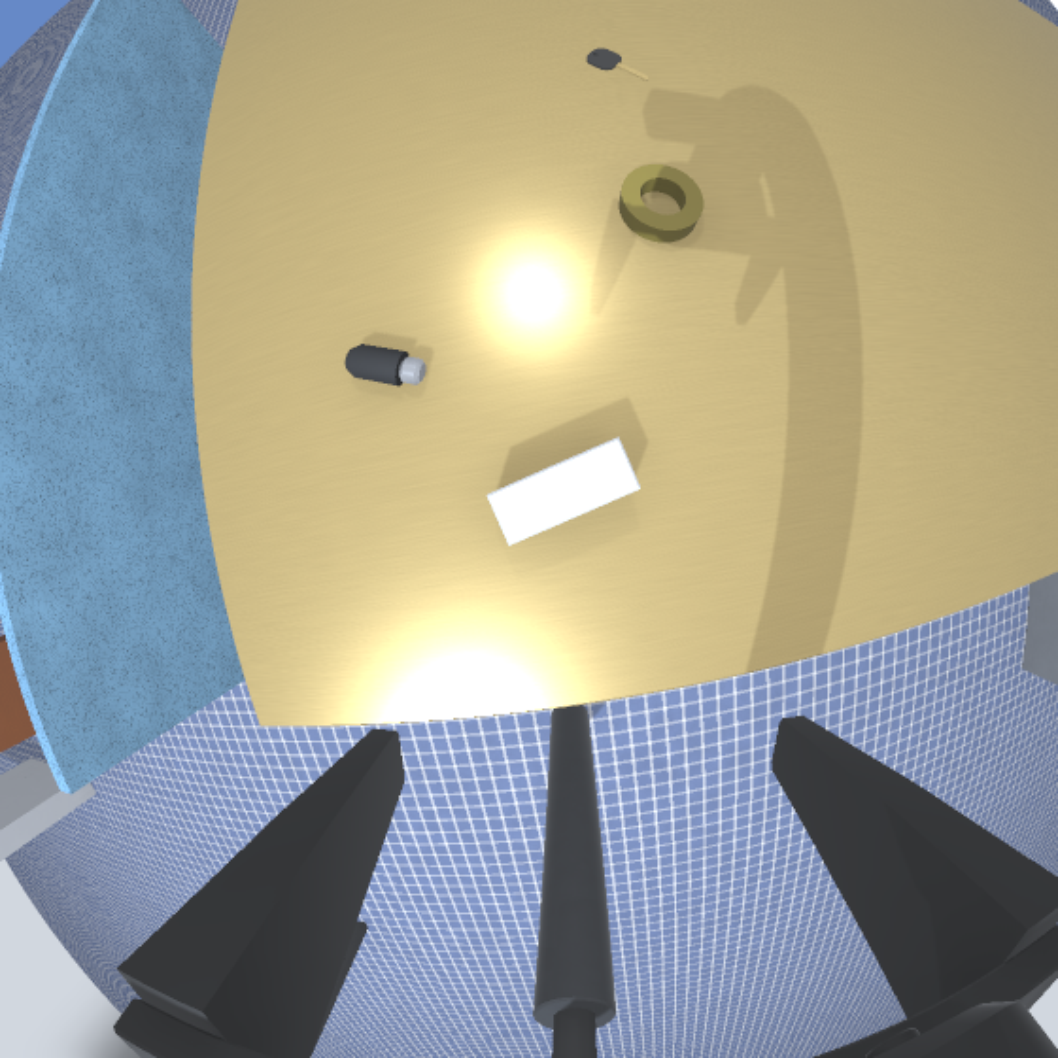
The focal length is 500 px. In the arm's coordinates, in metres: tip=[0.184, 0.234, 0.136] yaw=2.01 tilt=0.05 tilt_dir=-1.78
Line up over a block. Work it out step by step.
Block: at (563, 492)
Going straight down, the gripper lands at: (572, 571)
Error right in the image ~ -0.005 m
Error up in the image ~ 0.052 m
Image right, in the arm's axes = (cos(yaw), sin(yaw)) = (cos(2.01), sin(2.01)) = (-0.425, 0.905)
Image up, in the arm's axes = (-sin(yaw), cos(yaw)) = (-0.905, -0.425)
Move = error right * image right + error up * image up = -0.005 * (-0.425, 0.905) + 0.052 * (-0.905, -0.425) = (-0.045, -0.027) m
Target = tip + move = (0.184, 0.234) + (-0.045, -0.027) = (0.139, 0.207) m
Length of the move = sqrt((-0.045)**2 + (-0.027)**2) = 0.052 m
Lined up to begin with (within 0.02 m)? 0.052 >= 0.02, so no
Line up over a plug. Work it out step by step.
Plug: at (384, 365)
Going straight down, the gripper lands at: (572, 571)
Error right in the image ~ -0.117 m
Error up in the image ~ 0.134 m
Image right, in the arm's axes = (cos(yaw), sin(yaw)) = (cos(2.01), sin(2.01)) = (-0.425, 0.905)
Image up, in the arm's axes = (-sin(yaw), cos(yaw)) = (-0.905, -0.425)
Move = error right * image right + error up * image up = -0.117 * (-0.425, 0.905) + 0.134 * (-0.905, -0.425) = (-0.072, -0.163) m
Target = tip + move = (0.184, 0.234) + (-0.072, -0.163) = (0.112, 0.071) m
Length of the move = sqrt((-0.072)**2 + (-0.163)**2) = 0.178 m
Lined up to begin with (within 0.02 m)? 0.178 >= 0.02, so no
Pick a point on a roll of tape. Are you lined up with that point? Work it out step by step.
Roll of tape: at (667, 186)
Going straight down, the gripper lands at: (572, 571)
Error right in the image ~ 0.073 m
Error up in the image ~ 0.271 m
Image right, in the arm's axes = (cos(yaw), sin(yaw)) = (cos(2.01), sin(2.01)) = (-0.425, 0.905)
Image up, in the arm's axes = (-sin(yaw), cos(yaw)) = (-0.905, -0.425)
Move = error right * image right + error up * image up = 0.073 * (-0.425, 0.905) + 0.271 * (-0.905, -0.425) = (-0.276, -0.049) m
Target = tip + move = (0.184, 0.234) + (-0.276, -0.049) = (-0.092, 0.185) m
Length of the move = sqrt((-0.276)**2 + (-0.049)**2) = 0.280 m
Lined up (within 0.02 m)? 0.280 >= 0.02, so no
